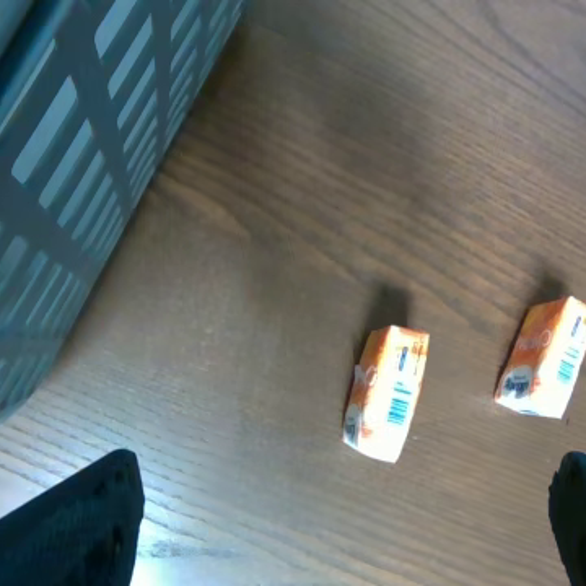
<question>Looking at the gripper, is the printed barcode at x=397, y=407 off to its left or its right?
A: left B: right</question>
<answer>B: right</answer>
<question>how far do I still have to push forward to be even with the printed barcode at x=397, y=407
A: 2.7 in B: 6.6 in C: 4.2 in D: 1.7 in</question>
<answer>B: 6.6 in</answer>
